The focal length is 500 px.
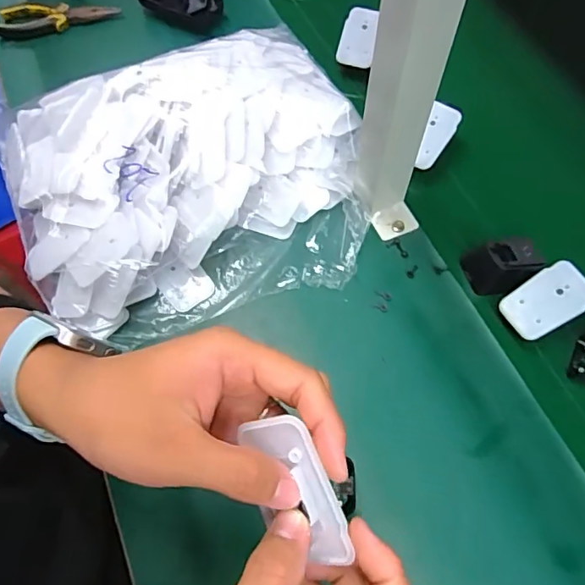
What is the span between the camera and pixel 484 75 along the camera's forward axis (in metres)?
0.62

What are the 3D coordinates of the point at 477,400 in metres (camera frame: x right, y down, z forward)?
(0.149, 0.088, 0.413)

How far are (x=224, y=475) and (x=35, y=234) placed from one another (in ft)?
1.24

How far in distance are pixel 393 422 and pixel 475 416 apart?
0.07 metres

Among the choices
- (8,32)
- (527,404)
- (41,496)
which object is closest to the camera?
(41,496)

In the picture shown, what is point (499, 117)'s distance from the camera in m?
0.62

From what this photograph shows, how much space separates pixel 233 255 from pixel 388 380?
7.38 inches

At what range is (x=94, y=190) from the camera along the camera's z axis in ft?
1.49

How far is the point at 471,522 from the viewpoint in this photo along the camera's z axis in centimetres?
38.7

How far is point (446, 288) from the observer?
0.46 metres

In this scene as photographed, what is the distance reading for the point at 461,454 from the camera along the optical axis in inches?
15.95

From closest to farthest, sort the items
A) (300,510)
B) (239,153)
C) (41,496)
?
(300,510) → (41,496) → (239,153)

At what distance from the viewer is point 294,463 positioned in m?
0.22

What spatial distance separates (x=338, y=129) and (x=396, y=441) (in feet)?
0.96

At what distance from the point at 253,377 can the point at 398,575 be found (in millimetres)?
99

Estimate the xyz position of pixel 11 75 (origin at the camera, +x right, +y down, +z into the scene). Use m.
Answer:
(-0.357, -0.275, 0.621)

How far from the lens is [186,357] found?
0.23 meters

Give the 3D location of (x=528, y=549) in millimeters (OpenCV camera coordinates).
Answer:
(174, 190, 377)

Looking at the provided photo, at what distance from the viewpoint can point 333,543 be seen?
0.721ft

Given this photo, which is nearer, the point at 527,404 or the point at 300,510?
the point at 300,510

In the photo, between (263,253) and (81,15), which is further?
(81,15)

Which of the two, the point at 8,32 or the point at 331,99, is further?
the point at 8,32

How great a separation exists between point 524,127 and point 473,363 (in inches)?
13.60
